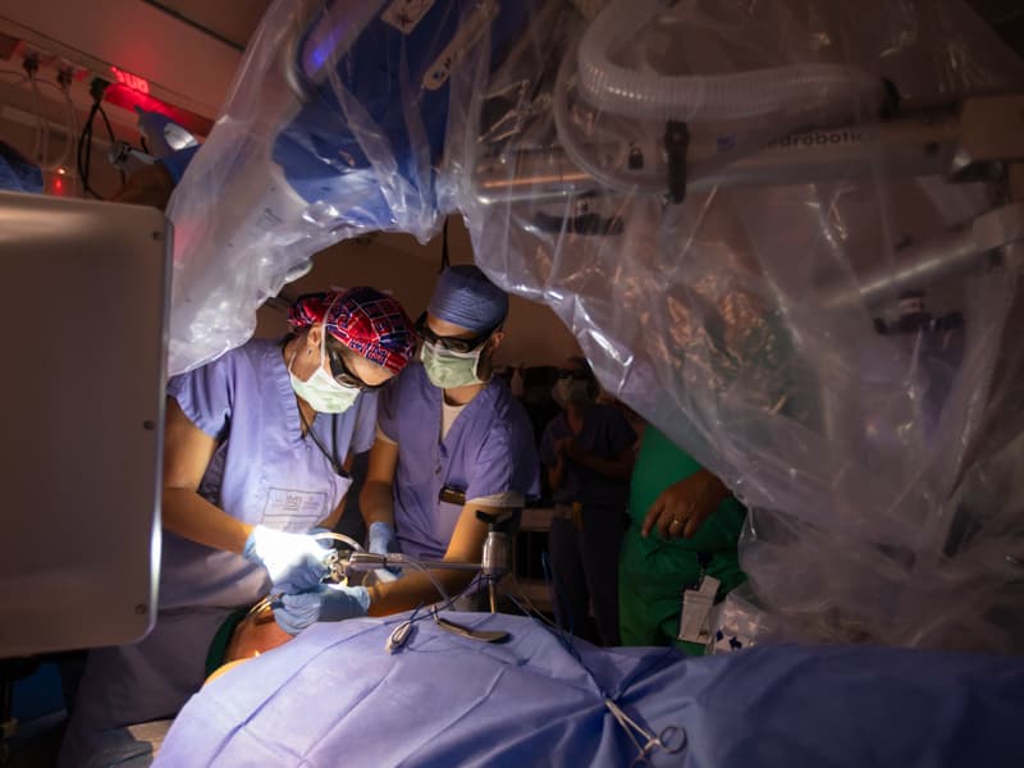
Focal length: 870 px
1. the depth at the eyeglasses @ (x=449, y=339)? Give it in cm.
about 194 cm
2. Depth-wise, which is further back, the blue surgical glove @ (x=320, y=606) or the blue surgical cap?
the blue surgical cap
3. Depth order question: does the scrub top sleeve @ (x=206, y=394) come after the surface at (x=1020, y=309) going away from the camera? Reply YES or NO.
YES
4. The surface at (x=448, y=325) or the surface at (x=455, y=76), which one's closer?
the surface at (x=455, y=76)
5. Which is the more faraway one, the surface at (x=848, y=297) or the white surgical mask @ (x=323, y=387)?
the white surgical mask @ (x=323, y=387)
